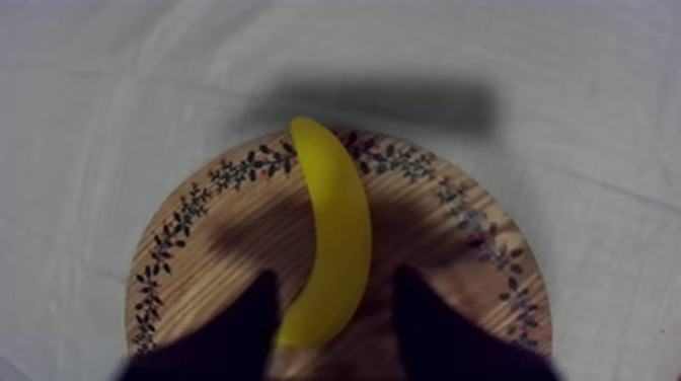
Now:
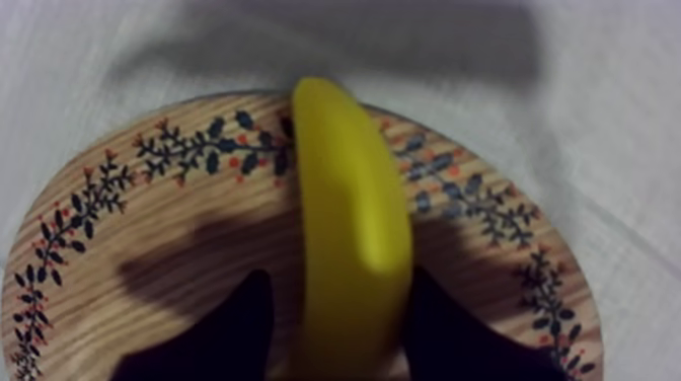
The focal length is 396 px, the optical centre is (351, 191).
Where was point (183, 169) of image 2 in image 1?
[238, 182]
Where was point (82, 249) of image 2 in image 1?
[183, 244]
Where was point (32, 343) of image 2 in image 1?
[149, 322]
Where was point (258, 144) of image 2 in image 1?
[274, 159]
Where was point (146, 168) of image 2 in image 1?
[217, 187]
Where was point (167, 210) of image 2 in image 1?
[232, 207]
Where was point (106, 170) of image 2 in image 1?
[194, 193]
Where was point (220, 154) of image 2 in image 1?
[255, 169]
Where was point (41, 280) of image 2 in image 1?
[155, 273]
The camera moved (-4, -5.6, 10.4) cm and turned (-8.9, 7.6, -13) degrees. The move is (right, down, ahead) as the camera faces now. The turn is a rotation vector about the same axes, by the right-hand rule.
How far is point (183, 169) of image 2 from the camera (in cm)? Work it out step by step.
In image 1: (238, 182)
Lens distortion: too large to triangulate
Depth ~ 12.9 cm
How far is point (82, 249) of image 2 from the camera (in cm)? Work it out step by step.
In image 1: (183, 244)
Lens distortion: too large to triangulate
Depth ~ 13.2 cm
